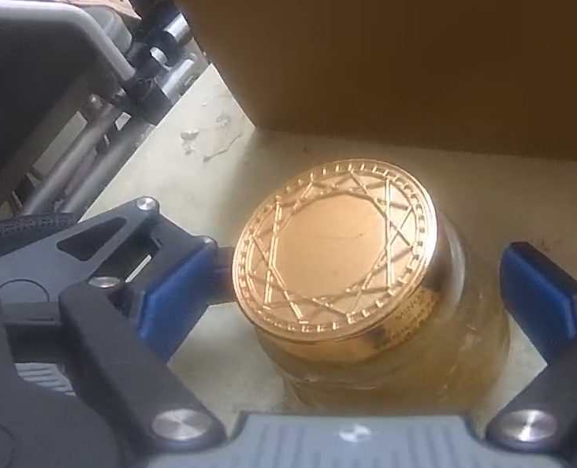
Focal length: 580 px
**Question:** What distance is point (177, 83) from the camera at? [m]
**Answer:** 0.676m

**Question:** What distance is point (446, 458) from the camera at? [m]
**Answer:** 0.059m

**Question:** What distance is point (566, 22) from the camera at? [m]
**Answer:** 0.167m

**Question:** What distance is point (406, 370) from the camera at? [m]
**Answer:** 0.152m

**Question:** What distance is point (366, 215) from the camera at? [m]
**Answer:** 0.158m

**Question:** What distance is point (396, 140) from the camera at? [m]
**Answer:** 0.267m

